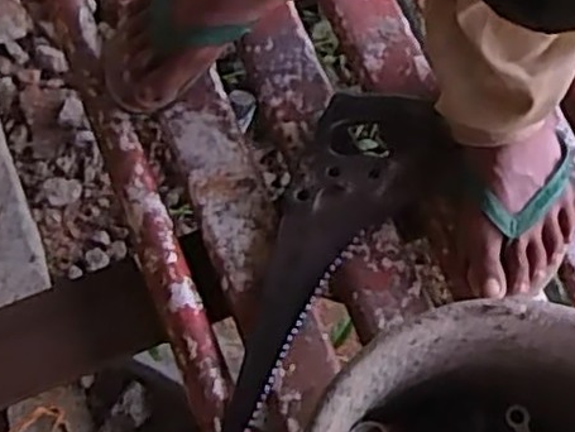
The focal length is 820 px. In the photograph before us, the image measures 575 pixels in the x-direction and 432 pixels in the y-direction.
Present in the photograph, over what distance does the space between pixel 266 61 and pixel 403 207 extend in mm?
207

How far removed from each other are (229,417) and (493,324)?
0.908ft

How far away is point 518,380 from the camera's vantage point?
0.656 meters

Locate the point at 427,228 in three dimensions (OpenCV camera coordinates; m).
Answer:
(0.134, 0.012, 0.784)

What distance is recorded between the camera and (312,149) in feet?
2.585

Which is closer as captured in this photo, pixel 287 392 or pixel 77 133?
pixel 287 392

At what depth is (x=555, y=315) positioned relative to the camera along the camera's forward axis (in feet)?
1.777

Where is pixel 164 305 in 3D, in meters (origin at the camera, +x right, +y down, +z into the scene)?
(-0.113, 0.083, 0.764)

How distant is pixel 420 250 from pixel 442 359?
19.8cm

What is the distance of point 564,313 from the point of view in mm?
541

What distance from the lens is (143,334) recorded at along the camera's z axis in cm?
78.9

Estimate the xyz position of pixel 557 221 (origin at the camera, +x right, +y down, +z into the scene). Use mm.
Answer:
(248, 5, 750)

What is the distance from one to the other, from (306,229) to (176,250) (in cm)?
12.6

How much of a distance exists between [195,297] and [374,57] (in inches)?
11.93

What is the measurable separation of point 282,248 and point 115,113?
224 millimetres

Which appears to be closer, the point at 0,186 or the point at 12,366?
the point at 12,366

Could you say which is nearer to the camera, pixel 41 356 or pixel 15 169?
pixel 41 356

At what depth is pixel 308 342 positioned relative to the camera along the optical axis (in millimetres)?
739

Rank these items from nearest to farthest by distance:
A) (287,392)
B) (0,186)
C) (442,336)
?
1. (442,336)
2. (287,392)
3. (0,186)

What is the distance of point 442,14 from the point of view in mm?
718

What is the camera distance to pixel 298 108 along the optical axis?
82.3 centimetres

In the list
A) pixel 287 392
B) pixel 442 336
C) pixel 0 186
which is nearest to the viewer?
pixel 442 336

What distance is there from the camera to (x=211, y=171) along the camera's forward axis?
0.802 meters
